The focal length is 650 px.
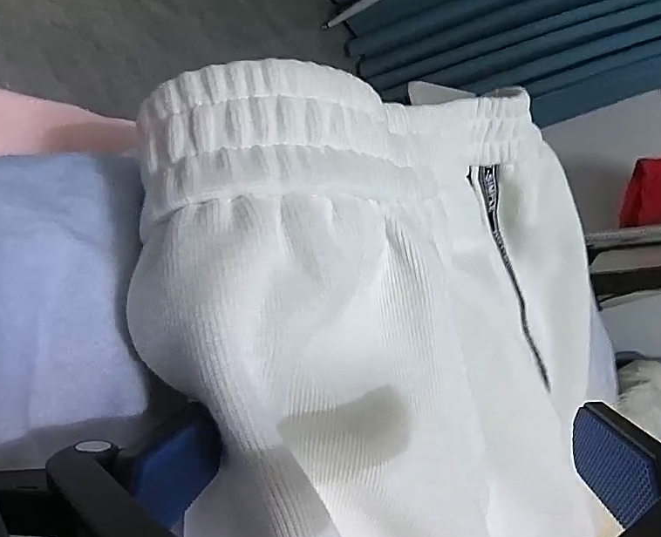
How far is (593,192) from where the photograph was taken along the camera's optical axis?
183.6cm

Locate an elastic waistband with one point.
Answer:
(264, 139)

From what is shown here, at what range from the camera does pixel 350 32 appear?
6.851ft

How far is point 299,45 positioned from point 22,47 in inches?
37.93

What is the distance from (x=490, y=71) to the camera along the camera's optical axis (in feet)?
6.251

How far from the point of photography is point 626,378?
1.430 meters

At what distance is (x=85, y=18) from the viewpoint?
3.723 feet

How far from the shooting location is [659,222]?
1.535m

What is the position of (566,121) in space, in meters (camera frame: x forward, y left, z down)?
(1.874, -0.715, -0.451)

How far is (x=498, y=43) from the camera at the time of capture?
1.872m

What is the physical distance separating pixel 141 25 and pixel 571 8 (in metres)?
1.265

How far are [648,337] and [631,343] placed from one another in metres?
0.053

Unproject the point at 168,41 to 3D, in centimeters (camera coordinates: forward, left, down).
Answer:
(133.1, 35.9, -48.6)

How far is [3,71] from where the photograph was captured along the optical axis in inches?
37.45

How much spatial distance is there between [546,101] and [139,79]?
1198 millimetres
